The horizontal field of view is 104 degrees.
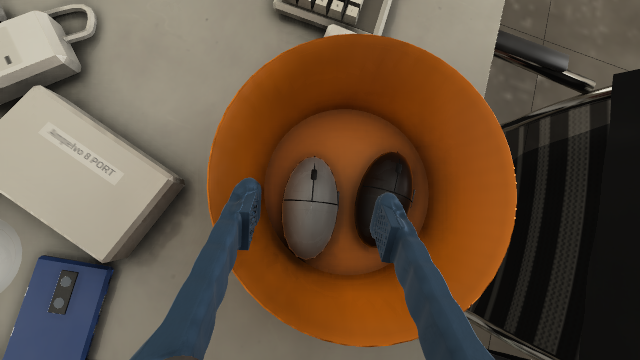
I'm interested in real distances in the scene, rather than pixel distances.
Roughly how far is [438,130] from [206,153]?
0.852 ft

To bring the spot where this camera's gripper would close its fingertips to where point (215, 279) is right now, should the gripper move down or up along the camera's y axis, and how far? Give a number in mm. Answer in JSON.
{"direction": "down", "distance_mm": 18}

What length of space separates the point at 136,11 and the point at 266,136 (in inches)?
9.12

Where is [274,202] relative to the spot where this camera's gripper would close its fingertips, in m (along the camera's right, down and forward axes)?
(-0.050, 0.006, 0.109)

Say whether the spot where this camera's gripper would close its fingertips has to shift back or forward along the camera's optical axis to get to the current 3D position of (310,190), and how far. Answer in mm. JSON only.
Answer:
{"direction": "forward", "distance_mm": 78}

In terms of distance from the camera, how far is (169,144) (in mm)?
286

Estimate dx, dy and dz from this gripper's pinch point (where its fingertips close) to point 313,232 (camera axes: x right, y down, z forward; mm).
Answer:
(-5, 33, 75)

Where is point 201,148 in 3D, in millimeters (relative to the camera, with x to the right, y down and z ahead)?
(-135, -36, 289)

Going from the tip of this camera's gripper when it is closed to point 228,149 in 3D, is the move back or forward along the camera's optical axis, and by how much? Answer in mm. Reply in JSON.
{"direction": "forward", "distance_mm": 42}

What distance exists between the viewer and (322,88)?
0.892ft

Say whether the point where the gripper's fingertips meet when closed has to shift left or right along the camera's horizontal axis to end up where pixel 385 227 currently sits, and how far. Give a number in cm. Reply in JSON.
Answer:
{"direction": "right", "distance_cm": 4.1}

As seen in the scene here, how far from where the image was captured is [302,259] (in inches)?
10.95

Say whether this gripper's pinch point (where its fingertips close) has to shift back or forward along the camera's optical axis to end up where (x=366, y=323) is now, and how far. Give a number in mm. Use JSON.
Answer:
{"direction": "forward", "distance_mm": 34}

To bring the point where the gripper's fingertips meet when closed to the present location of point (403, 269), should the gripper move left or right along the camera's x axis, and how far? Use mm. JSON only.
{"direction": "right", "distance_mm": 43}

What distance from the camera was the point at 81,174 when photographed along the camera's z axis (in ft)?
0.792

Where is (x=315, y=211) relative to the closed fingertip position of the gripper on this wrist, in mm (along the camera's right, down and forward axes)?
(-3, 12, 74)

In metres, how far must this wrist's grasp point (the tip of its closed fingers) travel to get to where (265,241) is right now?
0.100

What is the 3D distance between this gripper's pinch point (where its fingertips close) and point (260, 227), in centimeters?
10.2

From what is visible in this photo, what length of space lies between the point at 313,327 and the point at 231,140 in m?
0.165

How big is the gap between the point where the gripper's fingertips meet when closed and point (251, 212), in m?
0.053
